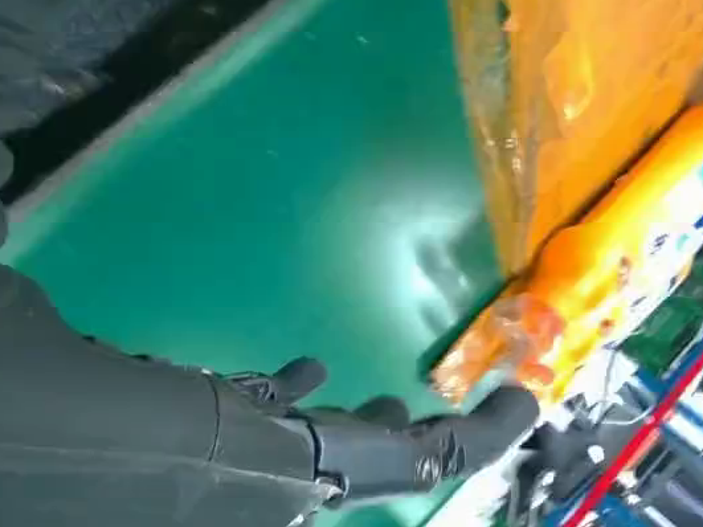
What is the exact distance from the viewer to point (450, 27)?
0.955 feet

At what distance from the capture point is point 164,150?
23.2cm

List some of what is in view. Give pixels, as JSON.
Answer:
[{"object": "green table", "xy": [283, 199]}]

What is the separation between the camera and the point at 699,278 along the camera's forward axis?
9.842 feet

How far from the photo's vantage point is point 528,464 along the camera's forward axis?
1.098 meters

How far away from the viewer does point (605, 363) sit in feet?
2.949

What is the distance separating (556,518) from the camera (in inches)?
99.00

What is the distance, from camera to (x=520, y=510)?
1129 mm
